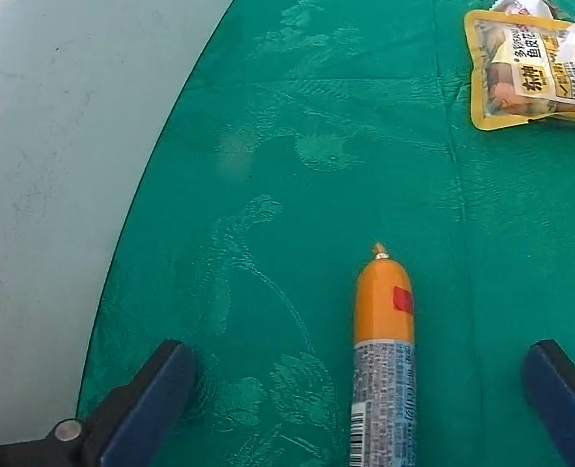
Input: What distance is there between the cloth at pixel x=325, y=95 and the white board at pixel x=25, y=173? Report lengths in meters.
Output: 0.132 meters.
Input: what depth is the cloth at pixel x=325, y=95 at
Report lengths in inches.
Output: 7.0 inches.
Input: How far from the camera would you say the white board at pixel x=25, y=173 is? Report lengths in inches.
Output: 3.7 inches.
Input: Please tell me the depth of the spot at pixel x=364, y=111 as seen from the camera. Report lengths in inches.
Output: 6.6 inches.
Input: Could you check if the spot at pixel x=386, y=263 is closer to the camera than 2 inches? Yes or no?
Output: No.
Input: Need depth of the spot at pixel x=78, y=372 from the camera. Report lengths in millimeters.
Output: 116 millimeters.
